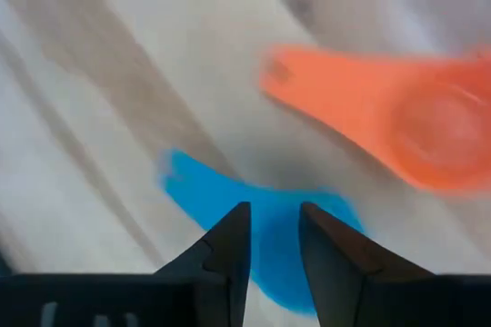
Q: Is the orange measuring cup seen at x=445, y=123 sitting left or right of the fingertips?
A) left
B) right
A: B) right
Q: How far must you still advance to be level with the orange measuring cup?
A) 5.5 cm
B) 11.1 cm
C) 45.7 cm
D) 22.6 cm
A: A) 5.5 cm
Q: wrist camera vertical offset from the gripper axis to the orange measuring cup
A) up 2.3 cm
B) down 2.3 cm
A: A) up 2.3 cm
